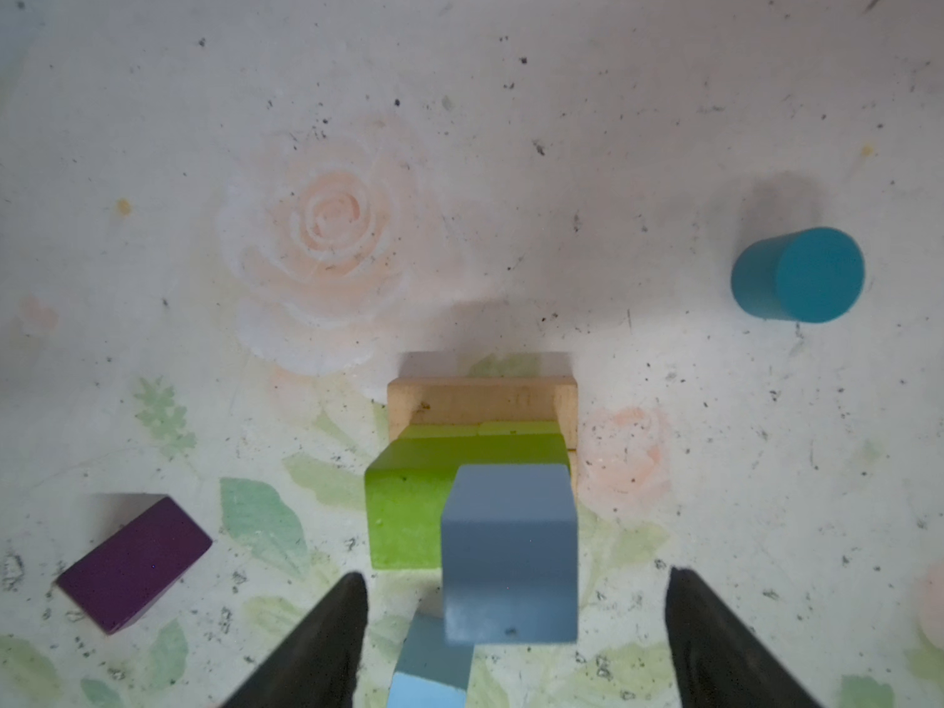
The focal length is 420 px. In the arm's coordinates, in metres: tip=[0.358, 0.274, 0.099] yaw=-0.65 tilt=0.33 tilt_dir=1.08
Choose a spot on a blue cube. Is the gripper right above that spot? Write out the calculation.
Blue cube: at (511, 506)
Spot straight below the gripper: (513, 596)
Gap right in the picture ≈ -0.001 m
Gap up in the picture ≈ 0.017 m
Picture right, in the arm's axes = (cos(yaw), sin(yaw)) = (cos(-0.65), sin(-0.65)) = (0.796, -0.605)
Picture up, in the arm's axes = (-sin(yaw), cos(yaw)) = (0.605, 0.796)
Move = gap right × picture right + gap up × picture up = -0.001 × (0.796, -0.605) + 0.017 × (0.605, 0.796) = (0.009, 0.014) m
New position = tip + move = (0.358, 0.274) + (0.009, 0.014) = (0.367, 0.288) m
Length of the move = √(0.009² + 0.014²) = 0.017 m
Lined up (within 0.02 m)? 0.017 < 0.02, so yes
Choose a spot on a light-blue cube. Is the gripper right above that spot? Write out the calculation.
Light-blue cube: at (432, 675)
Spot straight below the gripper: (513, 596)
Gap right in the picture ≈ -0.036 m
Gap up in the picture ≈ -0.078 m
Picture right, in the arm's axes = (cos(yaw), sin(yaw)) = (cos(-0.65), sin(-0.65)) = (0.796, -0.605)
Picture up, in the arm's axes = (-sin(yaw), cos(yaw)) = (0.605, 0.796)
Move = gap right × picture right + gap up × picture up = -0.036 × (0.796, -0.605) + (-0.078) × (0.605, 0.796) = (-0.076, -0.040) m
New position = tip + move = (0.358, 0.274) + (-0.076, -0.040) = (0.282, 0.234) m
Length of the move = √((-0.076)² + (-0.040)²) = 0.086 m
Lined up (within 0.02 m)? 0.086 ≥ 0.02, so no
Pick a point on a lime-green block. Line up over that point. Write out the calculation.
Lime-green block: at (411, 474)
Spot straight below the gripper: (513, 596)
Gap right in the picture ≈ -0.032 m
Gap up in the picture ≈ 0.014 m
Picture right, in the arm's axes = (cos(yaw), sin(yaw)) = (cos(-0.65), sin(-0.65)) = (0.796, -0.605)
Picture up, in the arm's axes = (-sin(yaw), cos(yaw)) = (0.605, 0.796)
Move = gap right × picture right + gap up × picture up = -0.032 × (0.796, -0.605) + 0.014 × (0.605, 0.796) = (-0.017, 0.031) m
New position = tip + move = (0.358, 0.274) + (-0.017, 0.031) = (0.341, 0.305) m
Length of the move = √((-0.017)² + 0.031²) = 0.035 m
Lined up before moving (within 0.02 m)? 0.035 ≥ 0.02, so no
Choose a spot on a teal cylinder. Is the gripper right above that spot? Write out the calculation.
Teal cylinder: at (799, 273)
Spot straight below the gripper: (513, 596)
Gap right in the picture ≈ 0.092 m
Gap up in the picture ≈ 0.069 m
Picture right, in the arm's axes = (cos(yaw), sin(yaw)) = (cos(-0.65), sin(-0.65)) = (0.796, -0.605)
Picture up, in the arm's axes = (-sin(yaw), cos(yaw)) = (0.605, 0.796)
Move = gap right × picture right + gap up × picture up = 0.092 × (0.796, -0.605) + 0.069 × (0.605, 0.796) = (0.115, -0.001) m
New position = tip + move = (0.358, 0.274) + (0.115, -0.001) = (0.473, 0.273) m
Length of the move = √(0.115² + (-0.001)²) = 0.115 m
Lined up (within 0.02 m)? 0.115 ≥ 0.02, so no
